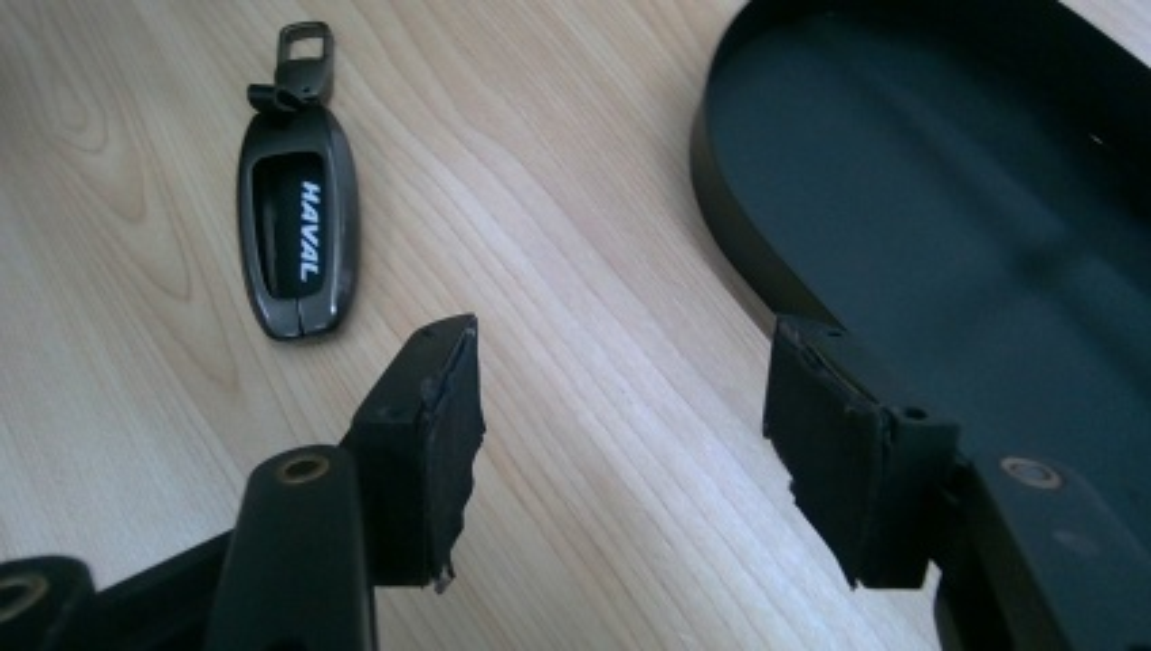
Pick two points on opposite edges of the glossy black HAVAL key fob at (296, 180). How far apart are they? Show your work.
True span ≈ 3.9 cm
Endpoints: (239, 184), (353, 177)
Span in the image = √((353 - 239)² + (184 - 177)²) = 114 px
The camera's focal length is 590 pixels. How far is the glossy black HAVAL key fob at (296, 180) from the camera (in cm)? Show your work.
Depth = focal length × true span / span in the image = 590 × 3.9 / 114 = 20.2 cm
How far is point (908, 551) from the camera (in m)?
0.07
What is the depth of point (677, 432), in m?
0.20
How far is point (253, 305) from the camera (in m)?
0.20
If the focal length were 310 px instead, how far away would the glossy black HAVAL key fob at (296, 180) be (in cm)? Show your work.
Depth = focal length × true span / span in the image = 310 × 3.9 / 114 = 10.6 cm
